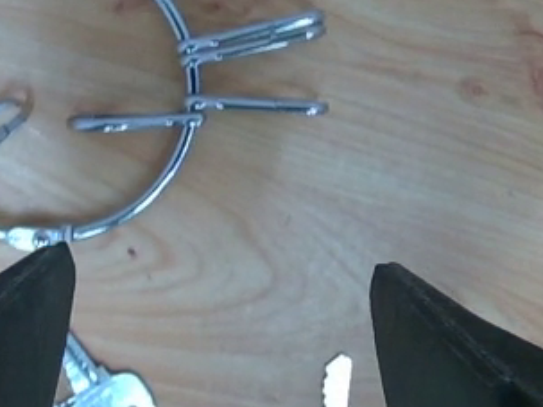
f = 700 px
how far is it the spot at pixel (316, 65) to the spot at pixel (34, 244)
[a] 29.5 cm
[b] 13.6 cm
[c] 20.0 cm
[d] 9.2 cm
[d] 9.2 cm
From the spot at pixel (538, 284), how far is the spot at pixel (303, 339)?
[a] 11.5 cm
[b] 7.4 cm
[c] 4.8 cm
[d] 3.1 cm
[b] 7.4 cm
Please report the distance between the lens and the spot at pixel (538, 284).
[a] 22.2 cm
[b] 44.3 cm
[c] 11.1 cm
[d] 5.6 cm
[a] 22.2 cm
